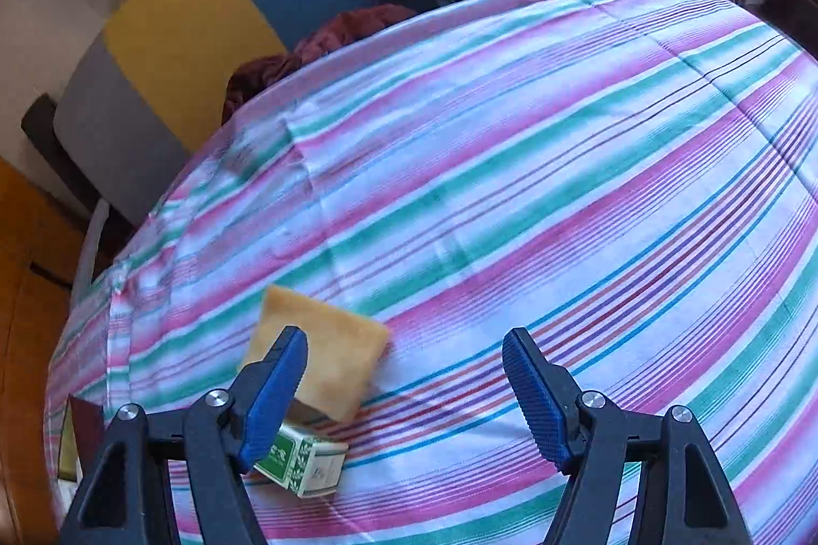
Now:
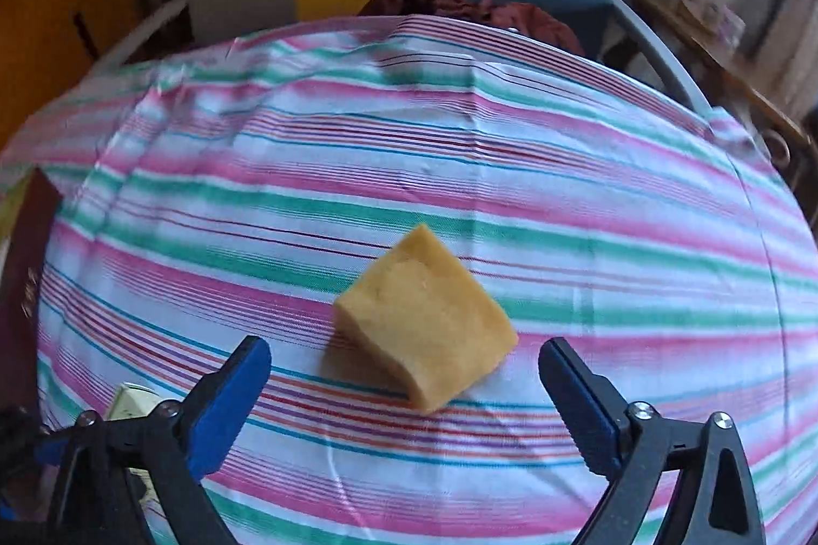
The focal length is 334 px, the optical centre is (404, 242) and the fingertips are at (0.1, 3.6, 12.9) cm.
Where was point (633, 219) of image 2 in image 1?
[474, 138]
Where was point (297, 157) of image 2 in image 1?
[210, 283]
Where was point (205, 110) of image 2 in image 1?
[148, 287]
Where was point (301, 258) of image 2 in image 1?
[238, 353]
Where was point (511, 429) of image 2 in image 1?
[430, 402]
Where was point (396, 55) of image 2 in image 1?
[238, 156]
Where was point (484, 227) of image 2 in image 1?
[339, 247]
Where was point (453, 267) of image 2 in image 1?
[307, 305]
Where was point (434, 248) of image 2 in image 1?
[288, 298]
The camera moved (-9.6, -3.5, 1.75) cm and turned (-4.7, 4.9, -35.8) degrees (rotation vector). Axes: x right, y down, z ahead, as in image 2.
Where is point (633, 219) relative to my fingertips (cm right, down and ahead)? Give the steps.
Same point in image 1: (474, 138)
Lens distortion: too large to triangulate
Depth: about 19.8 cm
Right of the camera: about 16.5 cm
Down from the camera: about -1.6 cm
Offset = (right, down, depth) - fingertips = (16.5, -1.6, 19.8) - (0.1, 3.6, 12.9) = (16.4, -5.2, 6.9) cm
Between the fingers? no
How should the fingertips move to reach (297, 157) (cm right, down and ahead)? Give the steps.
Same point in image 1: (210, 283)
Lens distortion: too large to triangulate
Depth: about 21.4 cm
Right of the camera: about -7.3 cm
Down from the camera: about -5.8 cm
Offset = (right, down, depth) - fingertips = (-7.3, -5.8, 21.4) - (0.1, 3.6, 12.9) = (-7.4, -9.4, 8.5) cm
Between the fingers? no
